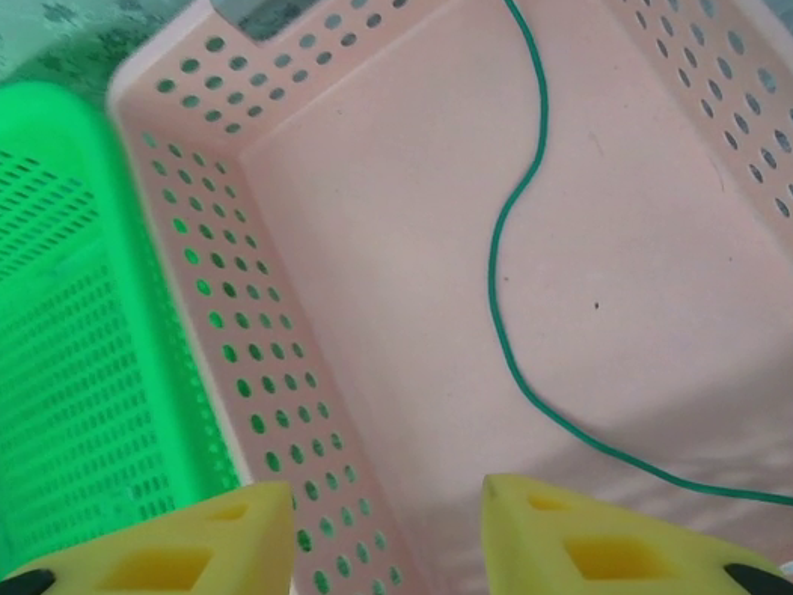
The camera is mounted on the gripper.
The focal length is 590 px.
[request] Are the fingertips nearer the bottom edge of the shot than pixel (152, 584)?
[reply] No.
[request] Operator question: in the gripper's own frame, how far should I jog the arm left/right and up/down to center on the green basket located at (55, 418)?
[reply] You'd move 7.7 inches left and 5.9 inches down.
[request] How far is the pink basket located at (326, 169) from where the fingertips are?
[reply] Something like 8.8 inches.
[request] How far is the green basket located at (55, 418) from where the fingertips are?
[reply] Something like 12.8 inches.
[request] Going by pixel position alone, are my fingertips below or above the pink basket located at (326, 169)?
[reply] In the picture, the fingertips are below the pink basket located at (326, 169).
